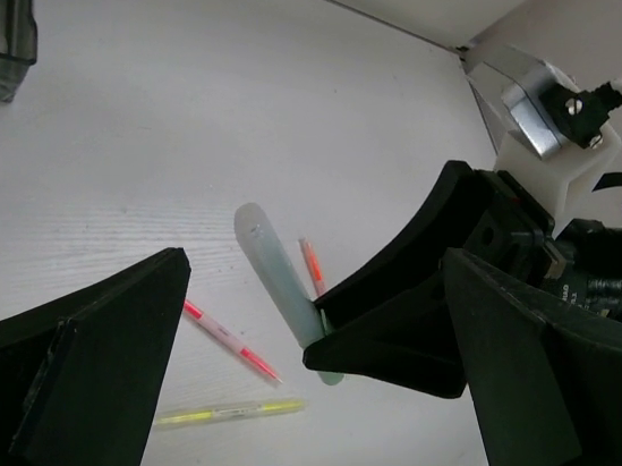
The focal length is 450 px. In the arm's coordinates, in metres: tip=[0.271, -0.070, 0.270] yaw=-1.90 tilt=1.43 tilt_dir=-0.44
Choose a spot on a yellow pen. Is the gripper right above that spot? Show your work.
Yellow pen: pixel (211, 414)
Spot straight below the gripper: (110, 365)
Gap right in the image: about 0.085 m
Gap up in the image: about -0.030 m
Image right, in the arm's axes = (cos(yaw), sin(yaw)) = (cos(-1.90), sin(-1.90)) = (-0.323, -0.946)
Image up, in the arm's axes = (-sin(yaw), cos(yaw)) = (0.946, -0.323)
Move = gap right * image right + gap up * image up = 0.085 * (-0.323, -0.946) + (-0.030) * (0.946, -0.323) = (-0.056, -0.071) m
Target = tip + move = (0.271, -0.070) + (-0.056, -0.071) = (0.215, -0.141) m
Length of the move = sqrt((-0.056)^2 + (-0.071)^2) = 0.090 m
Lined up (within 0.02 m)? 0.090 >= 0.02, so no
